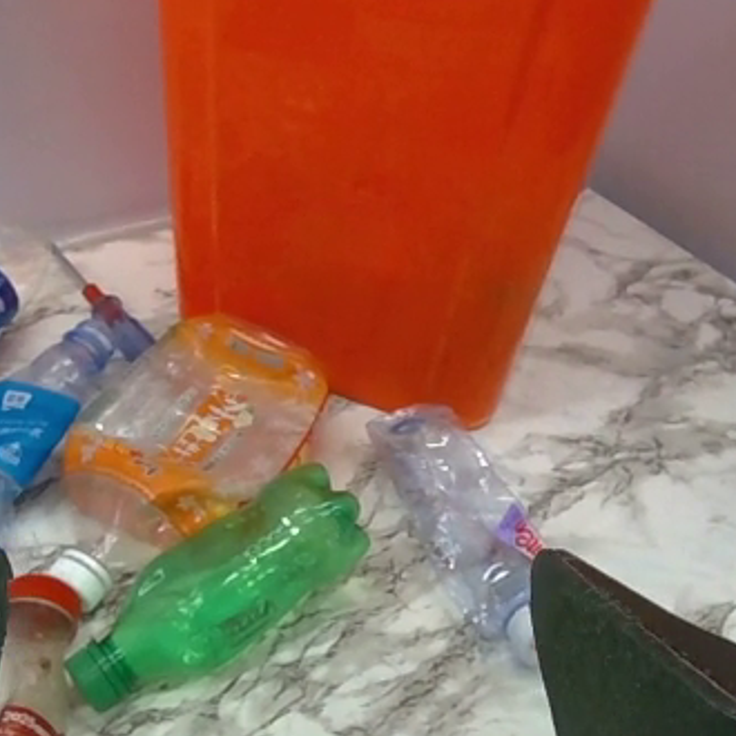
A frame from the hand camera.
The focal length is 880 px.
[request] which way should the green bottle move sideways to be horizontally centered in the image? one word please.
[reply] right
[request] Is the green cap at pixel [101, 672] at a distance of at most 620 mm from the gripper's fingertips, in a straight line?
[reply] yes
